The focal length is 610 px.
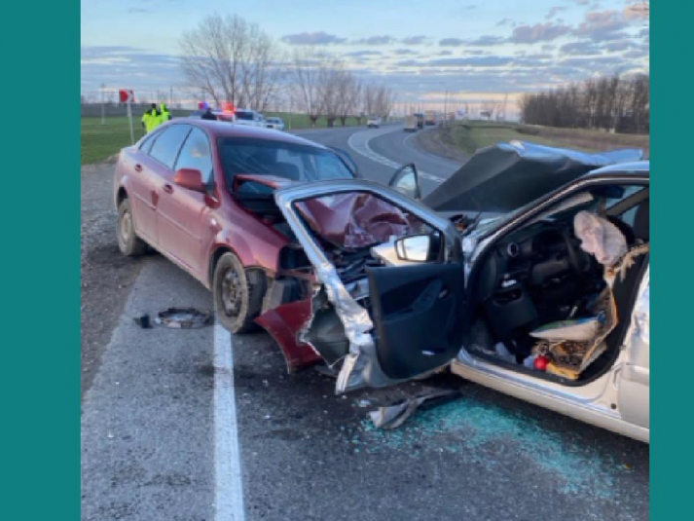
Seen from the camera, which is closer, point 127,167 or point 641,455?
point 641,455

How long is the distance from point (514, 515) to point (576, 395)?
0.75m

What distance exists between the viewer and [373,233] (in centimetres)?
484

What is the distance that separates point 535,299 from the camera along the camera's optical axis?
4109 mm

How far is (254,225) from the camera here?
4.95 metres

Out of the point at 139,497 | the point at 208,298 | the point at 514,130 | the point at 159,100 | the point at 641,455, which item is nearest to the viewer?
the point at 139,497

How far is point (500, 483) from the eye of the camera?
10.3ft

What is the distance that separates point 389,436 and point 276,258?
169cm

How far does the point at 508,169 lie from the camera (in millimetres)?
3957

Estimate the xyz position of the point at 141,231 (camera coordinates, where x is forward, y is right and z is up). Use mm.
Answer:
(6802, -2260, 322)

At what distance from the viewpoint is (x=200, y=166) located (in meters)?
5.79

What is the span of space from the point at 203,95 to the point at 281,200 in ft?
66.8

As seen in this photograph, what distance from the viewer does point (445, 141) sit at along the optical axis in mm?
45453

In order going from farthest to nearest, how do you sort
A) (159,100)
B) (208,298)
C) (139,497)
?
(159,100), (208,298), (139,497)

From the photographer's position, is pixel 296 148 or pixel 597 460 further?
pixel 296 148

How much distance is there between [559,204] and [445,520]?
1.91 m

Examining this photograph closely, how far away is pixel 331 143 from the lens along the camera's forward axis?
131ft

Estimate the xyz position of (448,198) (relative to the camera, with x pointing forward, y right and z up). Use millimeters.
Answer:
(4517, 750, 461)

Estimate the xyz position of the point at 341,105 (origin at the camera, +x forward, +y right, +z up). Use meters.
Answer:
(60.03, -0.57, 15.17)

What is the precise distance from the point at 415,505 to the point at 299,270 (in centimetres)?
219

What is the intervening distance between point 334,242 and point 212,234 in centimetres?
121

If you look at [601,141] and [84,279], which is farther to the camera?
[601,141]

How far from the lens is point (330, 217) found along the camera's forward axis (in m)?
4.79
